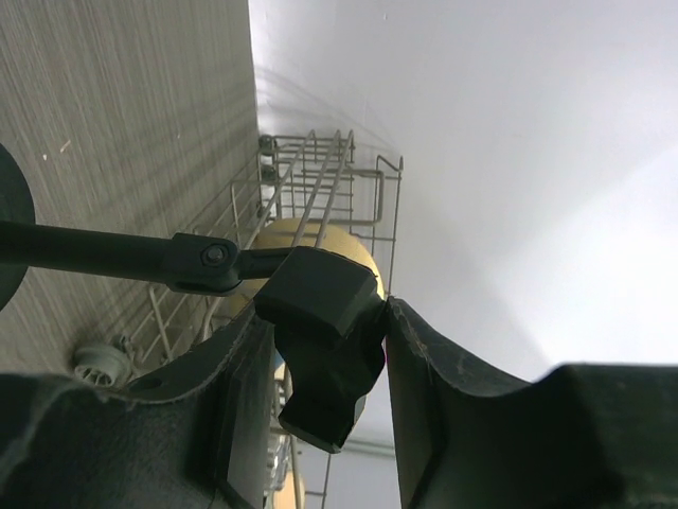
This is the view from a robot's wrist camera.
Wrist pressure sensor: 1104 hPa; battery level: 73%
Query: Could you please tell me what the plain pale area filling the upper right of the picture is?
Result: It appears to be a plain white wall.
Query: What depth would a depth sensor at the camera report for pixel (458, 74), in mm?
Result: Looks like 572 mm.
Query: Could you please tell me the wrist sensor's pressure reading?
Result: It reads 1104 hPa.
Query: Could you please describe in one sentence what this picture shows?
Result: A dark gripper is holding the end of a black object with a long thin stem, with a metal wire rack, a grey wood-grain surface and a pale wall behind it.
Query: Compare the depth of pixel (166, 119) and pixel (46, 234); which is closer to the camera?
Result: I'd say pixel (46, 234).
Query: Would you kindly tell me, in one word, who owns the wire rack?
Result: Unknown.
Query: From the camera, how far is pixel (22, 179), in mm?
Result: Around 211 mm.
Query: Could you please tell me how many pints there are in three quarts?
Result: There are six pints in three quarts.
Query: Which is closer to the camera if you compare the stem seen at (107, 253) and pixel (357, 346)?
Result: It looks like pixel (357, 346) is nearer.
